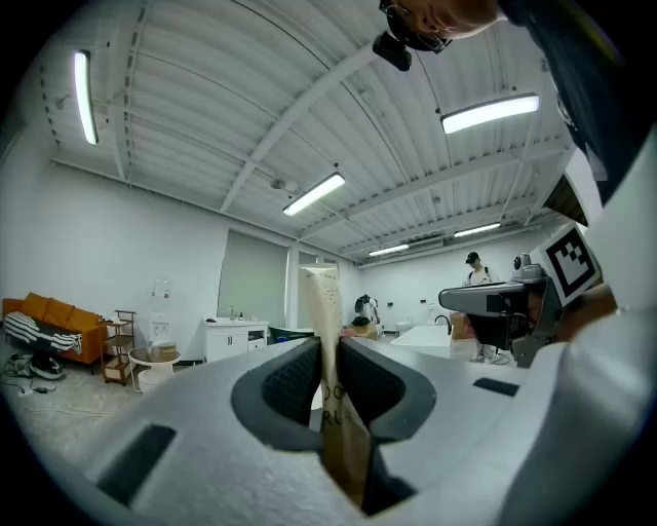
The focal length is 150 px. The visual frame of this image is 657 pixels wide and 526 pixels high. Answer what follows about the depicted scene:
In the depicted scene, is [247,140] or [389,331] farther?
[389,331]

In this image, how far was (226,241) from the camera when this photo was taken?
8.895 feet

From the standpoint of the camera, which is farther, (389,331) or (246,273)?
(389,331)

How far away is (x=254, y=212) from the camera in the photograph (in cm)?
299.7

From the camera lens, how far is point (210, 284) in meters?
2.365

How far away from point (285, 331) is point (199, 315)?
5.122ft

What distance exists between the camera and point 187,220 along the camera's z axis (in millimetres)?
2160

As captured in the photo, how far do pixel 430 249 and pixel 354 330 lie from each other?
3296 mm

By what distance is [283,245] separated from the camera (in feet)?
12.432

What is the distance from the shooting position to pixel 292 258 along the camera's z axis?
12.757ft

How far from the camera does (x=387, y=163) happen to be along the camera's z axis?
1.880 metres

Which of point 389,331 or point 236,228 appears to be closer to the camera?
point 236,228

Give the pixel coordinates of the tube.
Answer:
[326, 330]

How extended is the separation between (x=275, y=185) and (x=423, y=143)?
195.3 cm

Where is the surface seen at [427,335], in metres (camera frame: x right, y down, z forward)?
(1.542, 1.153, 2.038)

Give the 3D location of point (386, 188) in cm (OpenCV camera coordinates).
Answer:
(97.7, -123.1, 238.1)

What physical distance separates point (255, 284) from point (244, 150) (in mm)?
2464

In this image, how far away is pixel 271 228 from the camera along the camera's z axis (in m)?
3.304
